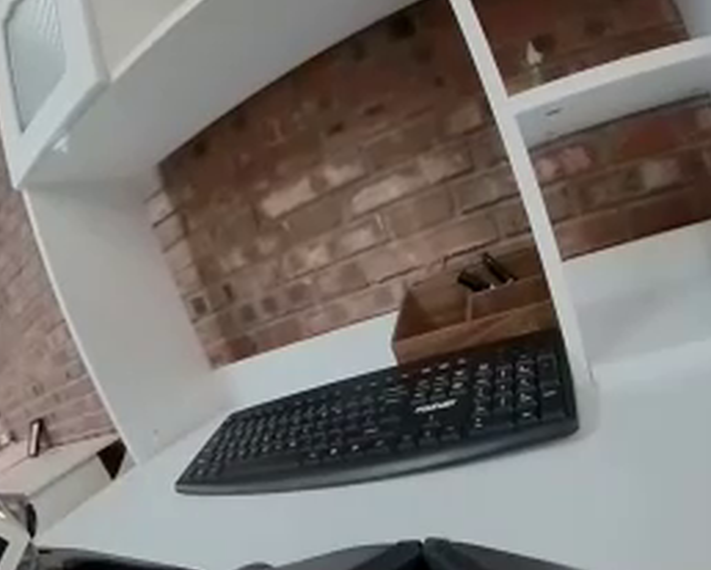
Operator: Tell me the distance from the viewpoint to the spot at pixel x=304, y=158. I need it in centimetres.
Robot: 75.5 cm, roughly.
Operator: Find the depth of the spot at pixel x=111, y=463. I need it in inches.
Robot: Depth: 43.7 in.
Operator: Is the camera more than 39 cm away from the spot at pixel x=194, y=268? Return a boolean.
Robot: True
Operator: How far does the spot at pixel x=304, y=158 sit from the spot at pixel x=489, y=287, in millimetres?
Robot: My estimate is 439 mm.
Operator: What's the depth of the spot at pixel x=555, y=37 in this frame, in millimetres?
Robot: The spot at pixel x=555, y=37 sits about 540 mm away.
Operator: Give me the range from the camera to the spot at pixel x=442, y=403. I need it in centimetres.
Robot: The spot at pixel x=442, y=403 sits about 34.6 cm away.
